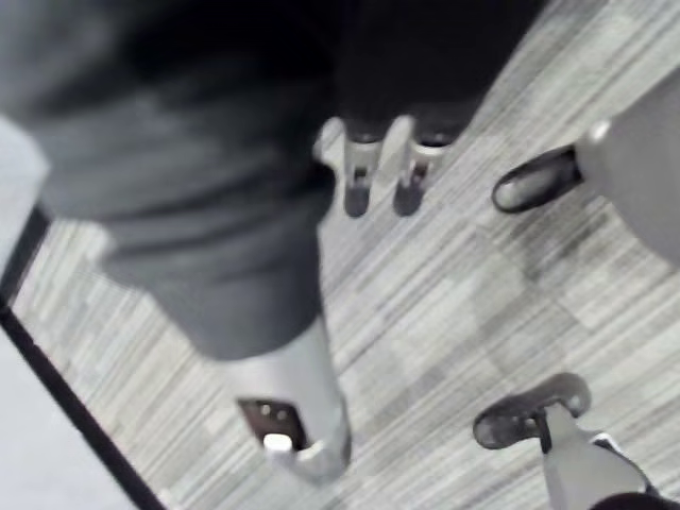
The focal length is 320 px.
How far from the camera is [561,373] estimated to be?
513 mm

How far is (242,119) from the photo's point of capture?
10.2 cm

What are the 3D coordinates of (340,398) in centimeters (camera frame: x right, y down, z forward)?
(0.5, 7.7, 18.3)

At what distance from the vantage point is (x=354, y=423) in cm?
63.6

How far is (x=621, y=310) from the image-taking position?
0.481 metres

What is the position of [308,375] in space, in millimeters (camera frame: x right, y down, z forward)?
(-11, 55, 158)

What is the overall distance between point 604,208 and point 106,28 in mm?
613

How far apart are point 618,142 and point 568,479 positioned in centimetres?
33.2

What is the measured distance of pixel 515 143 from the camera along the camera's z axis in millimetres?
504

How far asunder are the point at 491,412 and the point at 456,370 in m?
0.085

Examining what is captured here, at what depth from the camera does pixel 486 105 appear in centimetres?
51.2

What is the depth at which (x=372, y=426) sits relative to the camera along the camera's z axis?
2.046 ft

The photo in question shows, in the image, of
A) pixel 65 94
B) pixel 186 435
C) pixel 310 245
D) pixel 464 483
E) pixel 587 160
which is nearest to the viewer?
pixel 65 94

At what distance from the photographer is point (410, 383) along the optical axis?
1.940 ft

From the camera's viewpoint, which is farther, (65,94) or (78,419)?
(78,419)

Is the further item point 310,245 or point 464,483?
point 464,483

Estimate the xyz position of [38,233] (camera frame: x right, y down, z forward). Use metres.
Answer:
(-0.757, -0.082, 0.817)

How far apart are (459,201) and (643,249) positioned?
27.0cm

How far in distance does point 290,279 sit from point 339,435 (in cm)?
10.8

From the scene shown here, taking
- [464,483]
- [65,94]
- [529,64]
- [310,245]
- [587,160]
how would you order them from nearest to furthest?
[65,94] < [310,245] < [587,160] < [529,64] < [464,483]

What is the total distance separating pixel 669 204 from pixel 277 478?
795 millimetres

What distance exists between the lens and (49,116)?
9.4 cm
